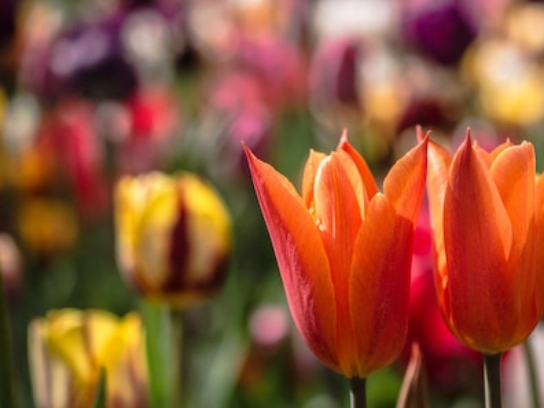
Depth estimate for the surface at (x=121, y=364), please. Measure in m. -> 0.729m.
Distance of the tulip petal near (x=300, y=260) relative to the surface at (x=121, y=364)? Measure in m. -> 0.223m.
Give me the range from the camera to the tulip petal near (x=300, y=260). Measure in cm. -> 52.6cm.
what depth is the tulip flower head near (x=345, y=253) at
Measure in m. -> 0.531m.
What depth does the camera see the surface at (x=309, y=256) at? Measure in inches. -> 20.6in.
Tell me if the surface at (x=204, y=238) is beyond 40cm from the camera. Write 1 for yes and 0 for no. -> 1
